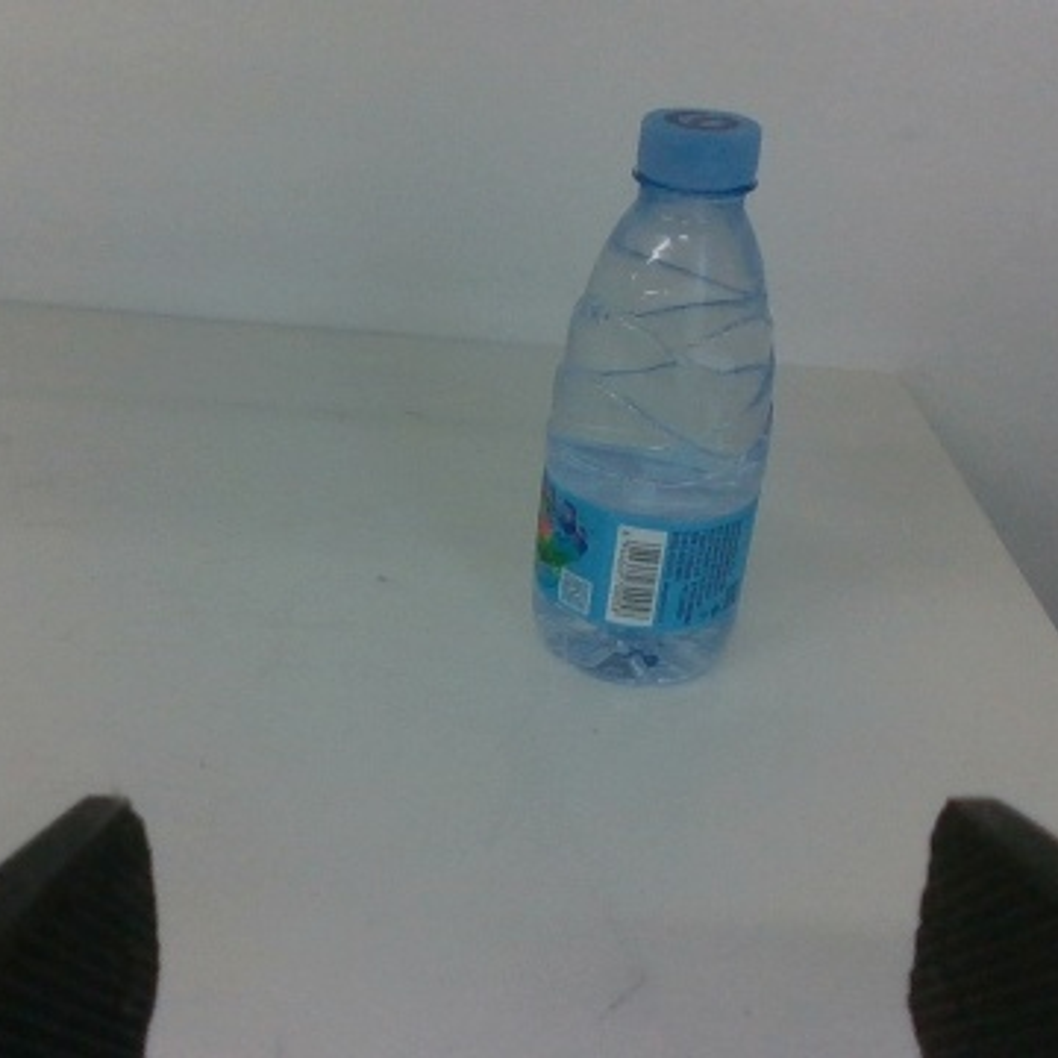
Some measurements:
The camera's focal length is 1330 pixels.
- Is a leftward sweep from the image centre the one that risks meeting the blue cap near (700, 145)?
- no
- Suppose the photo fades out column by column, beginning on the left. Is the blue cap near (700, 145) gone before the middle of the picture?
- no
